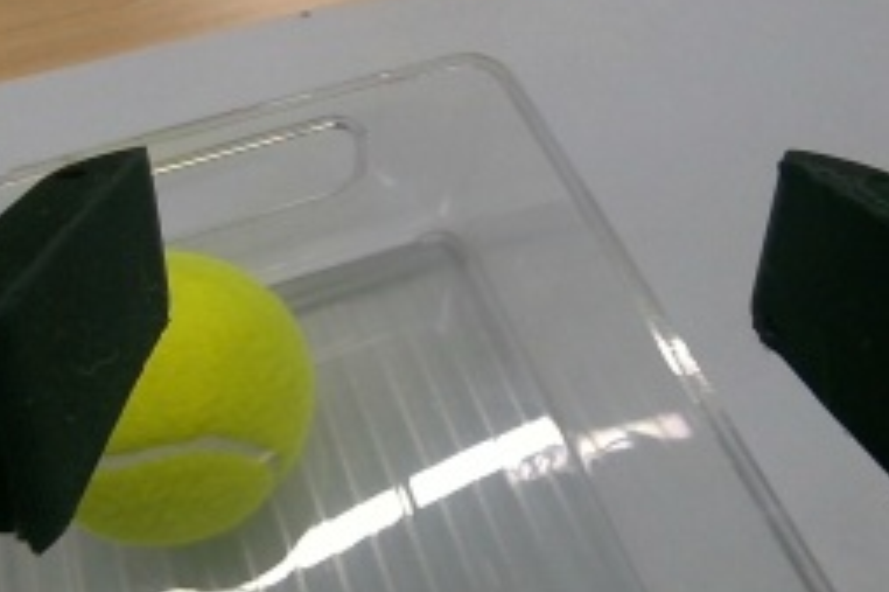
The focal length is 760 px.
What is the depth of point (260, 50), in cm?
29.5
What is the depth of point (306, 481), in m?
0.205
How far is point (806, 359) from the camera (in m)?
0.092
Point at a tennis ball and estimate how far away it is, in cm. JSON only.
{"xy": [204, 446], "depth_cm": 15.5}
